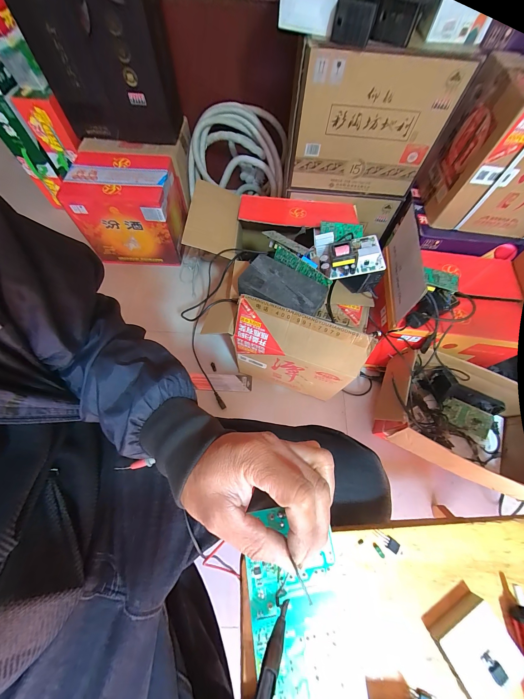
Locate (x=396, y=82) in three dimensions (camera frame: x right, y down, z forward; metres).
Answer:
(0.306, -0.606, 0.577)

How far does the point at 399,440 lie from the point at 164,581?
2.034 ft

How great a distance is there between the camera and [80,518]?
0.290m

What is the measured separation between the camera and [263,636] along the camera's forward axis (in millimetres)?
183

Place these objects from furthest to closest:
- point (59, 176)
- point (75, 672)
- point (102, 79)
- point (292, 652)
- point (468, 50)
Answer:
point (59, 176)
point (102, 79)
point (468, 50)
point (75, 672)
point (292, 652)

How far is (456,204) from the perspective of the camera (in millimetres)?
669

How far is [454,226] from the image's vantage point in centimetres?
72.4

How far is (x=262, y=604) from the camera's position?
189 millimetres

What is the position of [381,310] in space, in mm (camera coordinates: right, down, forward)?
(346, -113, 739)

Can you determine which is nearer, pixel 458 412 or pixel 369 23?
pixel 369 23

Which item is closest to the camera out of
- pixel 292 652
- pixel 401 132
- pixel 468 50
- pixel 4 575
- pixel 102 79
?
pixel 292 652

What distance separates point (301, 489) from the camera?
0.164 metres

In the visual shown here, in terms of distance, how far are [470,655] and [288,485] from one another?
0.212 metres

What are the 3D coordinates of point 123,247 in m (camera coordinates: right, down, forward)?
(-0.530, -0.390, 0.972)

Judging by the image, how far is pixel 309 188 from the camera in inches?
32.23

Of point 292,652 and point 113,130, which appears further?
point 113,130

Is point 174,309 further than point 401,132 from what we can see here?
Yes

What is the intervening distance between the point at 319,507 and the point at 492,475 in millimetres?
683

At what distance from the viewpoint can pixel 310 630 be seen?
7.27 inches

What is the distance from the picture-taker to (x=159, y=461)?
0.735 ft

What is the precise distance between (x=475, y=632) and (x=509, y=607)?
0.160 ft

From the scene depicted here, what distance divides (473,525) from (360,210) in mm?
900

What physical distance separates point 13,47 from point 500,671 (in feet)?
4.934
